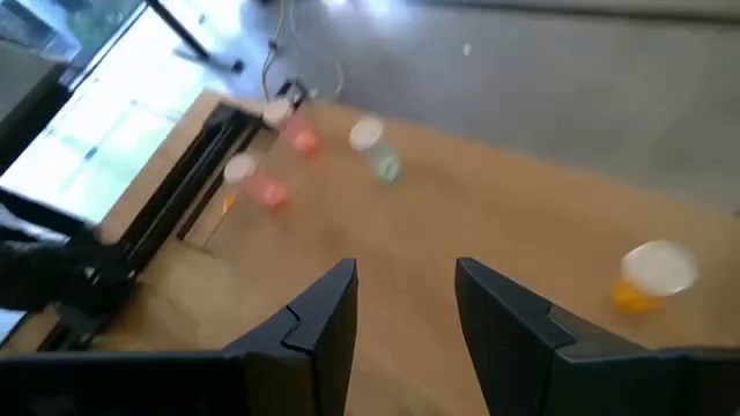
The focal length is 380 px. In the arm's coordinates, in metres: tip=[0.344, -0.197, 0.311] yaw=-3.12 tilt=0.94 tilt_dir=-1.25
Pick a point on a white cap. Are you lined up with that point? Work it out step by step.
White cap: pixel (659, 265)
Spot straight below the gripper: (490, 355)
Gap right in the image ≈ 0.094 m
Gap up in the image ≈ 0.029 m
Image right, in the arm's axes = (cos(yaw), sin(yaw)) = (cos(-3.12), sin(-3.12)) = (-1.000, -0.022)
Image up, in the arm's axes = (-sin(yaw), cos(yaw)) = (0.022, -1.000)
Move = gap right × image right + gap up × image up = 0.094 × (-1.000, -0.022) + 0.029 × (0.022, -1.000) = (-0.093, -0.031) m
Goal = tip + move = (0.344, -0.197) + (-0.093, -0.031) = (0.251, -0.228) m
Distance to move = √((-0.093)² + (-0.031)²) = 0.098 m
Lined up (within 0.02 m)? 0.098 ≥ 0.02, so no
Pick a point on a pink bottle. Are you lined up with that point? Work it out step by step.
Pink bottle: pixel (289, 121)
Spot straight below the gripper: (490, 355)
Gap right in the image ≈ -0.146 m
Gap up in the image ≈ 0.205 m
Image right, in the arm's axes = (cos(yaw), sin(yaw)) = (cos(-3.12), sin(-3.12)) = (-1.000, -0.022)
Image up, in the arm's axes = (-sin(yaw), cos(yaw)) = (0.022, -1.000)
Move = gap right × image right + gap up × image up = -0.146 × (-1.000, -0.022) + 0.205 × (0.022, -1.000) = (0.151, -0.202) m
Goal = tip + move = (0.344, -0.197) + (0.151, -0.202) = (0.495, -0.399) m
Distance to move = √(0.151² + (-0.202)²) = 0.252 m
Lined up (within 0.02 m)? 0.252 ≥ 0.02, so no
